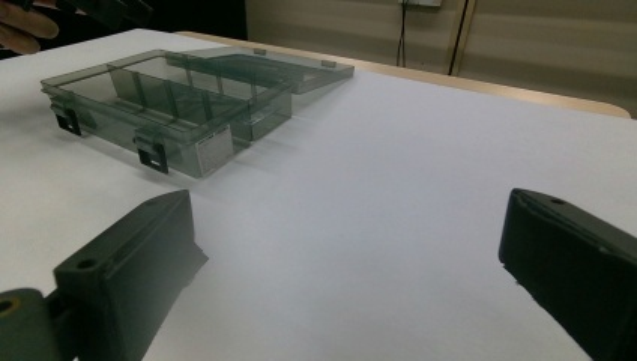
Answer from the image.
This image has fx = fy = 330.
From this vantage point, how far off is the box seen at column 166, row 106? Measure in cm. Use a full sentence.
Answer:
Along the camera's viewing axis, the box seen at column 166, row 106 is 32.2 cm out.
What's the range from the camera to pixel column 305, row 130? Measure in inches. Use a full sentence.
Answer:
Pixel column 305, row 130 has a depth from the camera of 12.1 in.
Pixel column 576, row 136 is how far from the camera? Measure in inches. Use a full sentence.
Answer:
The z-distance from the camera to pixel column 576, row 136 is 11.6 in.
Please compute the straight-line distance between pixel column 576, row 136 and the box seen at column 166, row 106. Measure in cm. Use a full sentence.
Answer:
Between pixel column 576, row 136 and the box seen at column 166, row 106, the distance is 38.8 cm.
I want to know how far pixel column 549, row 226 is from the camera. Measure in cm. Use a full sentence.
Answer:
The range from the camera to pixel column 549, row 226 is 7.5 cm.
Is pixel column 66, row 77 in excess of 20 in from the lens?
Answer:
no
